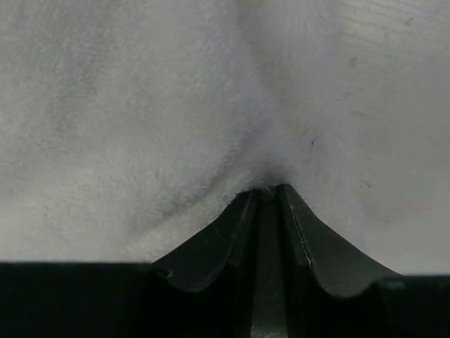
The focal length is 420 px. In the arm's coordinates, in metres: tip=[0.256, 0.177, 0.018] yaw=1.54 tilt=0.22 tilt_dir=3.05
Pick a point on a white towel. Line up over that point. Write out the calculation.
White towel: pixel (82, 71)
Going straight down, the gripper lands at: (266, 191)
Error right in the image ~ -0.055 m
Error up in the image ~ 0.045 m
Image right, in the arm's axes = (cos(yaw), sin(yaw)) = (cos(1.54), sin(1.54)) = (0.031, 1.000)
Image up, in the arm's axes = (-sin(yaw), cos(yaw)) = (-1.000, 0.031)
Move = error right * image right + error up * image up = -0.055 * (0.031, 1.000) + 0.045 * (-1.000, 0.031) = (-0.047, -0.054) m
Goal = tip + move = (0.256, 0.177) + (-0.047, -0.054) = (0.209, 0.123) m
Distance to move = sqrt((-0.047)**2 + (-0.054)**2) = 0.072 m
Lined up to begin with (within 0.02 m)? 0.072 >= 0.02, so no
